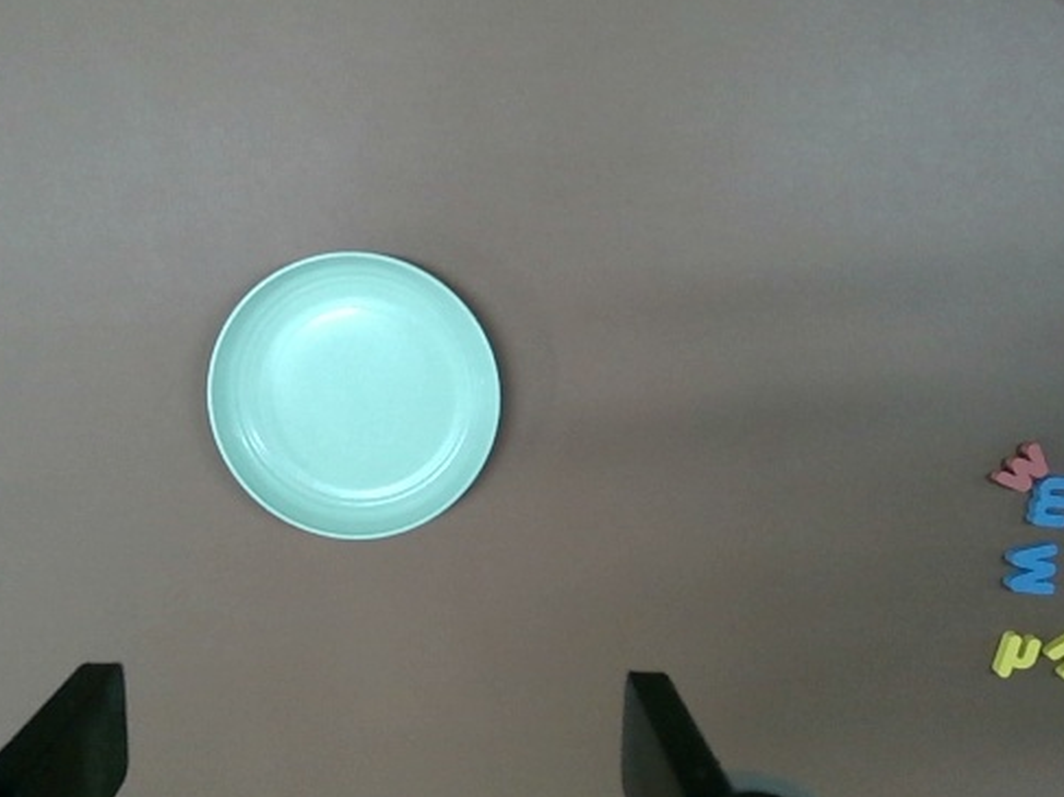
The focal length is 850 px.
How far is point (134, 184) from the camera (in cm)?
57.9
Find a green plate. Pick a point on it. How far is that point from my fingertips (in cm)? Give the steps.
Where the fingertips would meet: pixel (377, 713), depth ≈ 16.4 cm
Green plate: pixel (352, 400), depth ≈ 59.8 cm
Ahead = object depth - fingertip depth = 59.8 - 16.4 = 43.4 cm
Right of the fingertips ≈ -4.4 cm
Down from the fingertips ≈ -5.7 cm
Straight-line distance = √(ahead² + right² + down²) = √(43.4² + (-4.4)² + (-5.7)²) = 44.0 cm
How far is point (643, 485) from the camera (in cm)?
60.9
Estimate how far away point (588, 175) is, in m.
0.569
